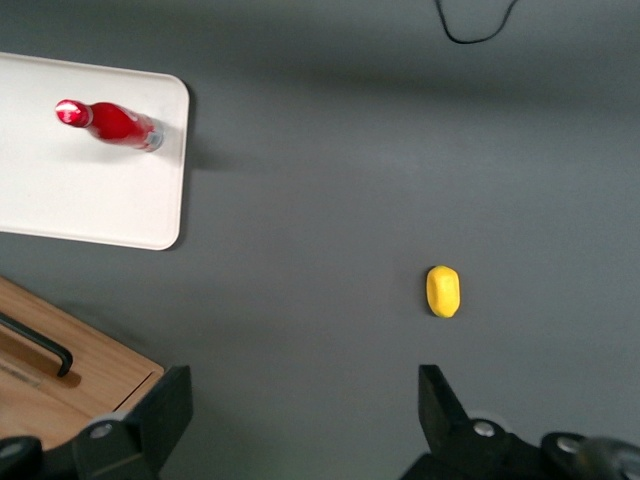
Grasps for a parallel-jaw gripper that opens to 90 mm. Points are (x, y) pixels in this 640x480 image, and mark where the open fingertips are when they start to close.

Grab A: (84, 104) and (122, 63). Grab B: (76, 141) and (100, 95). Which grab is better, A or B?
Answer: B

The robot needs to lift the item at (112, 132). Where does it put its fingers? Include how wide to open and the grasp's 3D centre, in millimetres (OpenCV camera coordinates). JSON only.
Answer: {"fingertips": [[88, 140], [97, 98]], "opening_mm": 49, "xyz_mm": [-266, -139, 439]}

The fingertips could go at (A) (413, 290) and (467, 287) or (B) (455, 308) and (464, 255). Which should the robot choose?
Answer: A

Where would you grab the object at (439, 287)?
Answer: [[421, 291], [460, 286]]

